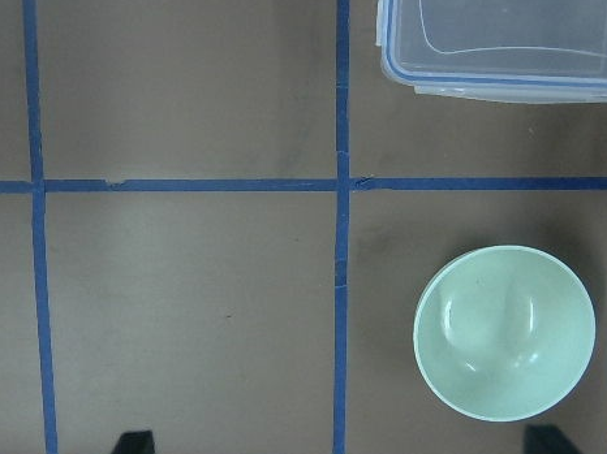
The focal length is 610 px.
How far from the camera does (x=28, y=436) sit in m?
0.510

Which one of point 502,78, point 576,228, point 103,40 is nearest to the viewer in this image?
point 502,78

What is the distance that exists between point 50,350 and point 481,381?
1.163ft

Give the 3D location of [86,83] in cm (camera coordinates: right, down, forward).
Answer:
(-17.0, -11.2, 46.9)

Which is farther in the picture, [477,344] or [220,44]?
[477,344]

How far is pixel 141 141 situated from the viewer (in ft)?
1.562

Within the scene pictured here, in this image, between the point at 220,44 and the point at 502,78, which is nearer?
the point at 502,78

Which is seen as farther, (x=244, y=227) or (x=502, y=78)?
(x=244, y=227)

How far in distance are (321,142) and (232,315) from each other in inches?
6.27

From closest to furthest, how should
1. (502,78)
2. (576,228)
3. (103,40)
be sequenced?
(502,78)
(103,40)
(576,228)

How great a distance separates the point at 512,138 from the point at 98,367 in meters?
0.387

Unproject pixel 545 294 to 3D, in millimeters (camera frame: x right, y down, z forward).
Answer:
(189, 53, 478)

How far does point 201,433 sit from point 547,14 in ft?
1.368

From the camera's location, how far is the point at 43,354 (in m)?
0.501

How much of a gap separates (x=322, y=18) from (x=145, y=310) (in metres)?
0.273

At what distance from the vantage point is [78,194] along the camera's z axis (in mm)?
481

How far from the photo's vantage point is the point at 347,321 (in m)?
0.502

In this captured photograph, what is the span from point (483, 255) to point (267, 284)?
0.571 feet

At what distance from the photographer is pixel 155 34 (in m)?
0.464

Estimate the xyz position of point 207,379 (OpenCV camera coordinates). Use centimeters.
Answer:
(-8.0, 12.8, 50.7)

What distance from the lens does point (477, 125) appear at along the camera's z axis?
0.480 meters

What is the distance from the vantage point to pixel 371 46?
18.46 inches

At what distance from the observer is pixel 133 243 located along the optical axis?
48.8 cm
